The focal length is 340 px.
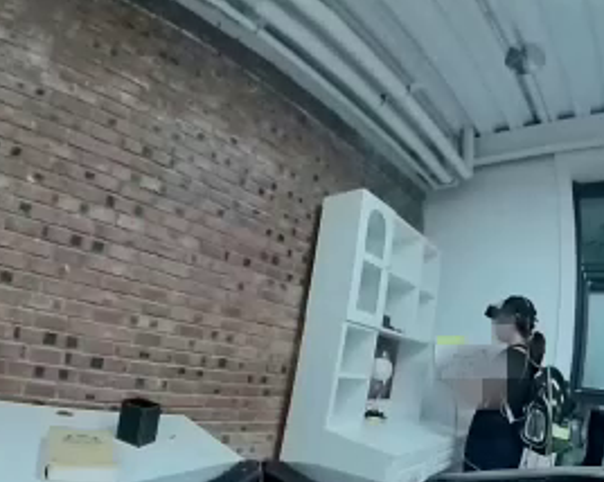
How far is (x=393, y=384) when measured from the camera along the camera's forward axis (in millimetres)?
2200

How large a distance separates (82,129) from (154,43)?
0.530m

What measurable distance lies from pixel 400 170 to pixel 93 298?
231.3 cm

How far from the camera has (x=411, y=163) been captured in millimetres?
2476

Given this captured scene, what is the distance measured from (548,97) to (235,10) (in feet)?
6.765

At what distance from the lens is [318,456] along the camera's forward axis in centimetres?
132.4

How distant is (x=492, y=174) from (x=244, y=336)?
7.430 ft

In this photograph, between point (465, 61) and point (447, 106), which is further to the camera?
point (447, 106)

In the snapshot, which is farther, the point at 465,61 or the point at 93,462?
the point at 465,61

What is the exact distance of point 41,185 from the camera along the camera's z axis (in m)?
0.953

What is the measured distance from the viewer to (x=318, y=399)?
1.433m

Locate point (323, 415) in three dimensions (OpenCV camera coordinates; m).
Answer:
(0.109, 0.770, 1.385)

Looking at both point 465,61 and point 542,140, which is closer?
point 465,61

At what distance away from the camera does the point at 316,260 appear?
173.6cm

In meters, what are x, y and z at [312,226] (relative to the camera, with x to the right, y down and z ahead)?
(0.056, -0.080, 1.860)

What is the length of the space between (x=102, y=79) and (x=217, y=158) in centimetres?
57.1

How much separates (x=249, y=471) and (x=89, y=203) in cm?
123.3

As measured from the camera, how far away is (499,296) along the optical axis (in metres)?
2.217

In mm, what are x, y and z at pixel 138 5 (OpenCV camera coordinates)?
(-671, -1059, 1270)

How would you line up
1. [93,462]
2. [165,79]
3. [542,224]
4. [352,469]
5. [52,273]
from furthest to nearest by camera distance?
[542,224] → [165,79] → [352,469] → [52,273] → [93,462]

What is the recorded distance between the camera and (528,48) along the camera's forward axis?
141.1 centimetres

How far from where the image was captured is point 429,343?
2.176 metres

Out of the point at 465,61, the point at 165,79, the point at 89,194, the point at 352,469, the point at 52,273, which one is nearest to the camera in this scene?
the point at 52,273
